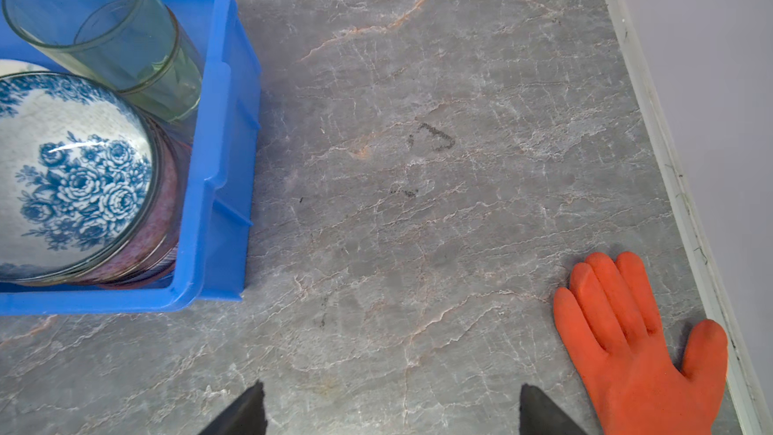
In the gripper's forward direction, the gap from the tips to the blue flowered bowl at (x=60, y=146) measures 14.8 cm.
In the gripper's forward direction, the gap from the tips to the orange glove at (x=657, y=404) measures 8.9 cm.
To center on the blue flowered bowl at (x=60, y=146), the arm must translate left.
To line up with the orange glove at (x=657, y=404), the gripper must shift right.
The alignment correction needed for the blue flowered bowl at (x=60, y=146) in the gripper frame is 22.5 cm left and 4.6 cm up.
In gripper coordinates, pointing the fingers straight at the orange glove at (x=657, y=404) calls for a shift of 21.3 cm right and 13.1 cm down.
